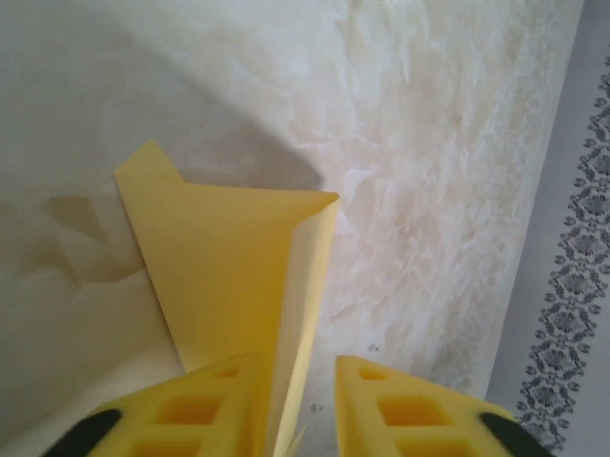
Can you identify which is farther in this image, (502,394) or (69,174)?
(502,394)

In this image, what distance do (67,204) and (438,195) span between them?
0.717ft

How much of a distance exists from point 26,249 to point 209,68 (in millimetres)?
61

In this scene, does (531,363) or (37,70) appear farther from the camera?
(531,363)

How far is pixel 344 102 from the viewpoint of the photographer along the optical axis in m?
0.149

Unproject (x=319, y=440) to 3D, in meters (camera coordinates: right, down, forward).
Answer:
(0.007, 0.107, 0.190)

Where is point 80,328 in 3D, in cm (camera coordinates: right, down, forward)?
(-5.2, 2.3, 8.7)

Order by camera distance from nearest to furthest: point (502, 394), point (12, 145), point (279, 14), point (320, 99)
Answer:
1. point (12, 145)
2. point (279, 14)
3. point (320, 99)
4. point (502, 394)

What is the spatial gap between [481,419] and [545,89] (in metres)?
0.504

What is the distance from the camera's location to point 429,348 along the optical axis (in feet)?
0.992

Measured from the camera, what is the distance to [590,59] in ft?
1.866

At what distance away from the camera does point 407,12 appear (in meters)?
0.172

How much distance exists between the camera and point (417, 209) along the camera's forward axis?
226 mm

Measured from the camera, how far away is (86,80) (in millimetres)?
78

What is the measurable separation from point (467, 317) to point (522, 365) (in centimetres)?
30.3

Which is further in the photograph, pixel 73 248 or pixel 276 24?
pixel 276 24

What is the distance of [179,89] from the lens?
9.5 cm

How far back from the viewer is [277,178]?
0.129 metres

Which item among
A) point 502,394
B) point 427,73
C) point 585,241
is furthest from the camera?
point 502,394

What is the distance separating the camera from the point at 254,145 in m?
0.118

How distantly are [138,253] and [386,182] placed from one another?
12.9 centimetres

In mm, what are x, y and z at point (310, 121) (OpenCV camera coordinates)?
(2, -38, 136)

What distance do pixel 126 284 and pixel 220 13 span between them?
0.074m
